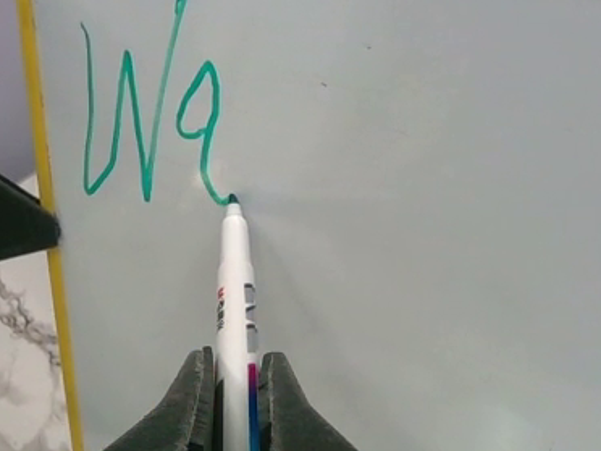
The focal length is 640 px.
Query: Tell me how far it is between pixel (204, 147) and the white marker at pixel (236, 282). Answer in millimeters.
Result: 50 mm
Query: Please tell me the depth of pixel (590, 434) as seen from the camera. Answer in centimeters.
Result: 17.0 cm
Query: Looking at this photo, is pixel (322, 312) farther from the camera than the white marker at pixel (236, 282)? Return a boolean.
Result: true
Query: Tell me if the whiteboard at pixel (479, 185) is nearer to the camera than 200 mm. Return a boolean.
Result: true
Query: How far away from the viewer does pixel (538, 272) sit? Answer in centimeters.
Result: 16.0 cm
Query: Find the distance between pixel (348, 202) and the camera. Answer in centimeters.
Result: 17.7 cm
